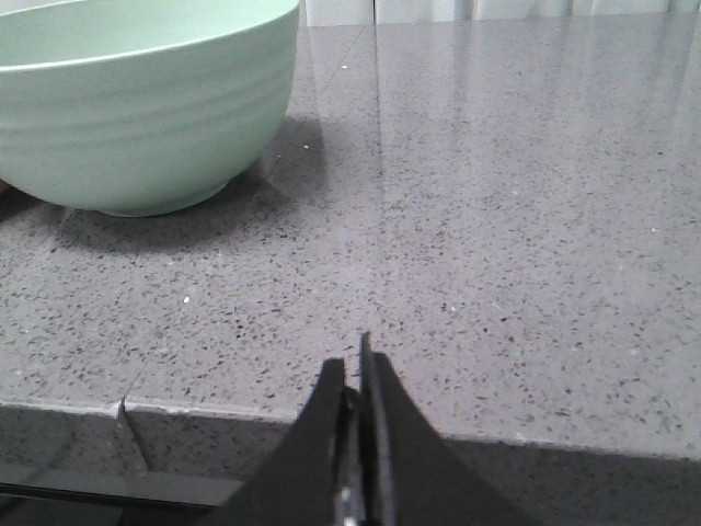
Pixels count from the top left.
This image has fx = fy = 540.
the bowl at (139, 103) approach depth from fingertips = 5 inches
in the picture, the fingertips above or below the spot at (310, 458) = above
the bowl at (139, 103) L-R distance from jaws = left 4 inches
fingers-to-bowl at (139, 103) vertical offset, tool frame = up 2 inches
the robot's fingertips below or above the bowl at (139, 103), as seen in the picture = below
